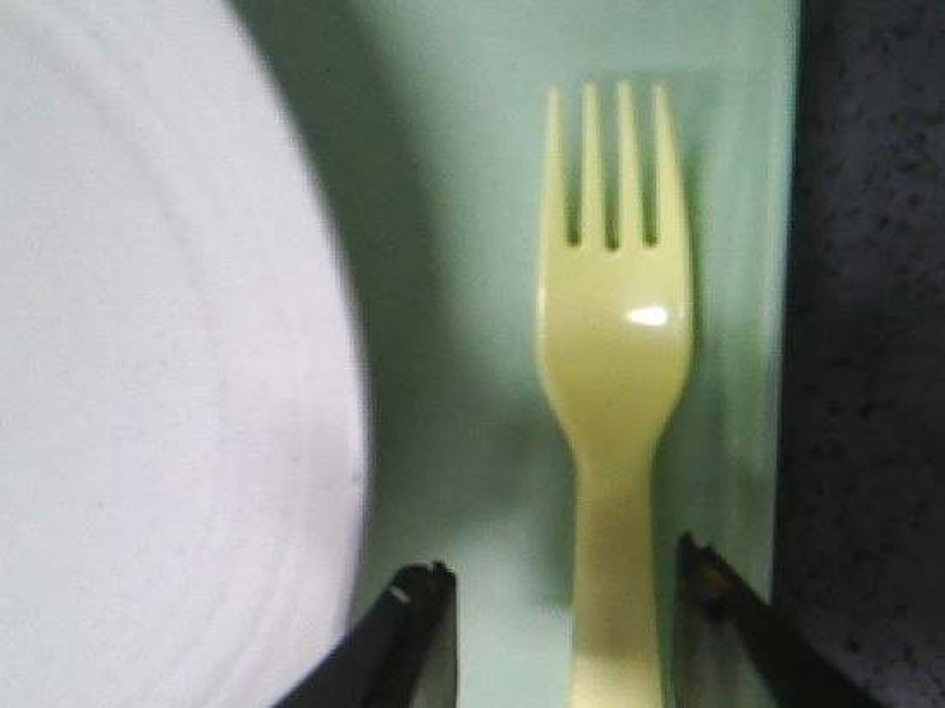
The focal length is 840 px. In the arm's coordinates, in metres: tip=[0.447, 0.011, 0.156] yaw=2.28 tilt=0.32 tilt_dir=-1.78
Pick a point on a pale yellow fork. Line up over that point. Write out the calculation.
Pale yellow fork: pixel (612, 334)
Going straight down, the gripper lands at: (596, 562)
Offset right in the image ≈ 0.004 m
Offset up in the image ≈ 0.039 m
Image right, in the arm's axes = (cos(yaw), sin(yaw)) = (cos(2.28), sin(2.28)) = (-0.651, 0.759)
Image up, in the arm's axes = (-sin(yaw), cos(yaw)) = (-0.759, -0.651)
Move = offset right * image right + offset up * image up = 0.004 * (-0.651, 0.759) + 0.039 * (-0.759, -0.651) = (-0.032, -0.022) m
Target = tip + move = (0.447, 0.011) + (-0.032, -0.022) = (0.415, -0.011) m
Distance to move = sqrt((-0.032)^2 + (-0.022)^2) = 0.039 m
Lined up to begin with (within 0.02 m)? 0.039 >= 0.02, so no
